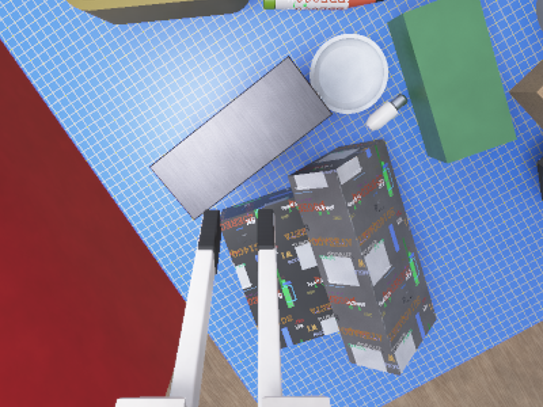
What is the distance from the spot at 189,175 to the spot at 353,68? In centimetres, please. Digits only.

20

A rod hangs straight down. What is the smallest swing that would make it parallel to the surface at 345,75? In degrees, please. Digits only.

90

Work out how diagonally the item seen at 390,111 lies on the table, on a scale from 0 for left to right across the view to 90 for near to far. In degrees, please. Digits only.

41

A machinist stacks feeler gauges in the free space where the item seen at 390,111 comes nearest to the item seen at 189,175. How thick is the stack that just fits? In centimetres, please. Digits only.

5

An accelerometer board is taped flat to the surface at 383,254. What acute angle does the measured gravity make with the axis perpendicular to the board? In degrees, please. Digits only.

47

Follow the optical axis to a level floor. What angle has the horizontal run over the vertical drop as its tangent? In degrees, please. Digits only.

15

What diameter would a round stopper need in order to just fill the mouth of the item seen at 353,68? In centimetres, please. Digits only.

6

